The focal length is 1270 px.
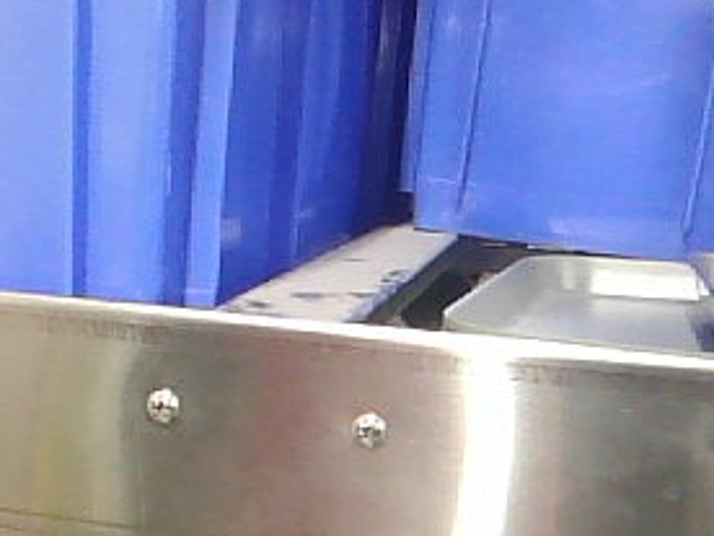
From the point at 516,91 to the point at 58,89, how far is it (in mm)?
284

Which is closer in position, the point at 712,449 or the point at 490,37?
the point at 712,449

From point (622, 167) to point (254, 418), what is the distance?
31.7 centimetres

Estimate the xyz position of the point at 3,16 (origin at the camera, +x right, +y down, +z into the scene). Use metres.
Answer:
(-0.100, -0.071, 0.356)

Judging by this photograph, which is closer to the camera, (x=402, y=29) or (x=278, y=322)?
(x=278, y=322)

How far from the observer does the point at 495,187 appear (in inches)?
23.71

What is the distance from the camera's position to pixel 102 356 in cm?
32.8

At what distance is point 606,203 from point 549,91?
0.187ft

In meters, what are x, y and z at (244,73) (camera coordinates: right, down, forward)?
(-0.036, -0.061, 0.405)

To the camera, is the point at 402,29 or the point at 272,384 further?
the point at 402,29

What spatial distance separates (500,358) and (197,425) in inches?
3.15

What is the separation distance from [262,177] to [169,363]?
13.6cm

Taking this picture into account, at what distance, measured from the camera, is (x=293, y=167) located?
0.475m

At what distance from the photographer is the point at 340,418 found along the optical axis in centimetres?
32.2

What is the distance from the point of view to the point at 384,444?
32.3 cm

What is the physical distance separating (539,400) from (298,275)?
0.501ft

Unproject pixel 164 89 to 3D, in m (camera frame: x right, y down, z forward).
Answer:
(-0.054, -0.050, 0.357)

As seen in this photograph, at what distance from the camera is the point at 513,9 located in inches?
23.10

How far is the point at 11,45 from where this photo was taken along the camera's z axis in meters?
0.357

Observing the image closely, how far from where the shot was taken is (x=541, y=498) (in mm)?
315

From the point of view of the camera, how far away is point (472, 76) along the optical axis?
0.589 m
